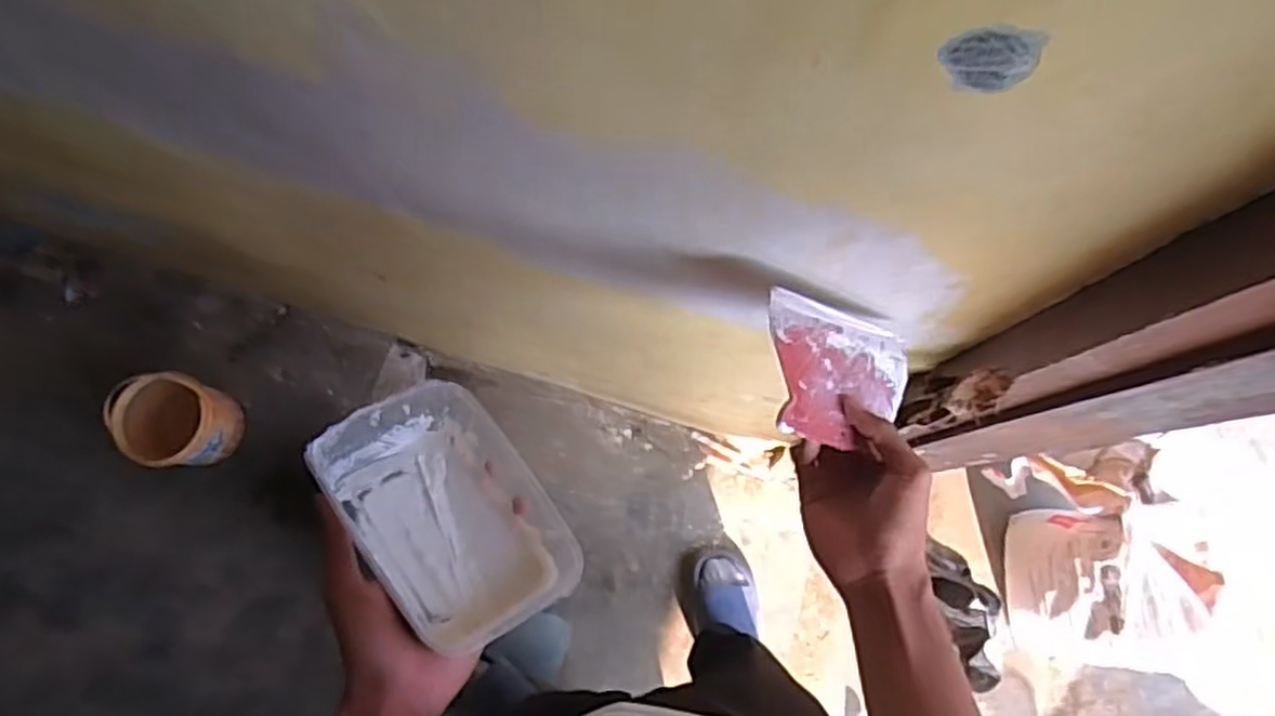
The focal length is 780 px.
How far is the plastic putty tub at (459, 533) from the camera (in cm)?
51.2
